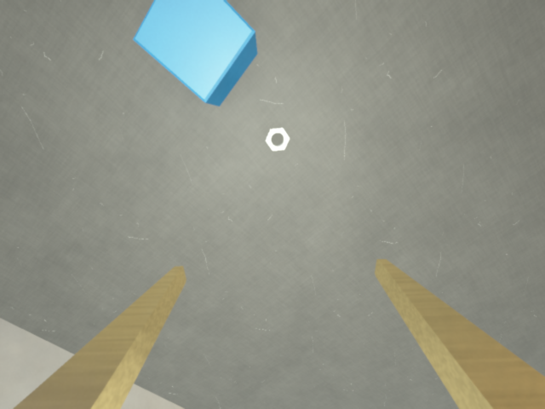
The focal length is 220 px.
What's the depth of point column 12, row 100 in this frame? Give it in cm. Roughly 16.0cm.
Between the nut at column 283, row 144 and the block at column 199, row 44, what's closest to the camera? The block, by the look of it.
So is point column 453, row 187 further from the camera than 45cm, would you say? Nope.
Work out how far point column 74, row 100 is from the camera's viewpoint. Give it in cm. Close to 16.2cm.
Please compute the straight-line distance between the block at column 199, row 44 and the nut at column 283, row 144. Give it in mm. 82mm
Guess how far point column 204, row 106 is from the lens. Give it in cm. It's 16.6cm away.
